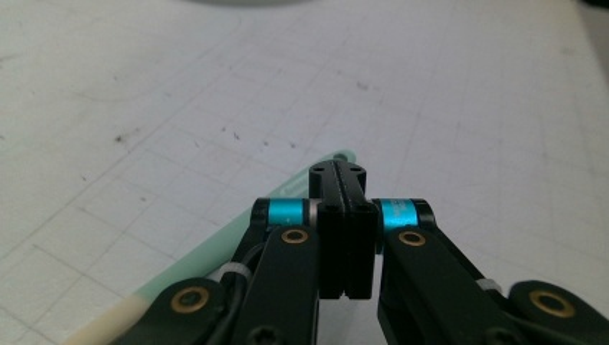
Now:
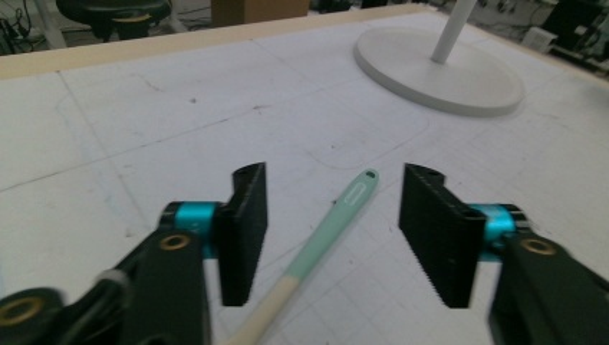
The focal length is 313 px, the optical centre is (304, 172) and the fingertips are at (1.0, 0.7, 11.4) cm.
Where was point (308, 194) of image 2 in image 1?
[78, 141]
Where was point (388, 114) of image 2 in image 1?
[189, 25]
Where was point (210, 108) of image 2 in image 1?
out of view
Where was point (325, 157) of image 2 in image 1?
[104, 92]
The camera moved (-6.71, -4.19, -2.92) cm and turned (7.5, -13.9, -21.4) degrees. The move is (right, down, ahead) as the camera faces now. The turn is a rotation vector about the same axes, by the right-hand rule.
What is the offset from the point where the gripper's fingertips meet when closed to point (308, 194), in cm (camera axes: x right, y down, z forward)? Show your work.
In image 1: (78, 141)
Lens distortion: small
Without the rotation = (78, 141) rotated by (-7.5, 13.9, 21.4) degrees = (195, 126)
Parallax in x = 195 - 308 = -113 px
Pixels from centre = 195 - 304 = -109 px
Depth = (focal length · move right - pixels from centre · move ahead) / parallax = (313 · (-6.71) - (-109) · (-2.92)) / (-113) = (-2100.23 - 318.28) / (-113) = -2418.51 / (-113) = 21.4 cm
Right of the camera = (x - centre x) · depth / focal length = (308 - 304) · 21.4 / 313 = 0.3 cm
Down from the camera = (y - centre y) · depth / focal length = (194 - 172) · 21.4 / 313 = 1.5 cm
From the fingertips = (right, down, depth) - fingertips = (0.3, 1.5, 21.4) - (1.0, 0.7, 11.4) = (-0.7, 0.8, 10.0) cm
Would closing now pinch that exact spot? no
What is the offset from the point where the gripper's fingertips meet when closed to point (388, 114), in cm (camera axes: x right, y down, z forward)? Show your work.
In image 1: (189, 25)
Lens distortion: small
Without the rotation = (189, 25) rotated by (-7.5, 13.9, 21.4) degrees = (320, 61)
Parallax in x = 320 - 388 = -68 px
Pixels from centre = 320 - 304 = 16 px
Depth = (focal length · move right - pixels from centre · move ahead) / parallax = (313 · (-6.71) - 16 · (-2.92)) / (-68) = (-2100.23 - (-46.72)) / (-68) = -2053.51 / (-68) = 30.2 cm
Right of the camera = (x - centre x) · depth / focal length = (388 - 304) · 30.2 / 313 = 8.1 cm
Down from the camera = (y - centre y) · depth / focal length = (114 - 172) · 30.2 / 313 = -5.6 cm
From the fingertips = (right, down, depth) - fingertips = (8.1, -5.6, 30.2) - (1.0, 0.7, 11.4) = (7.1, -6.3, 18.8) cm
Would closing now pinch that exact spot? no
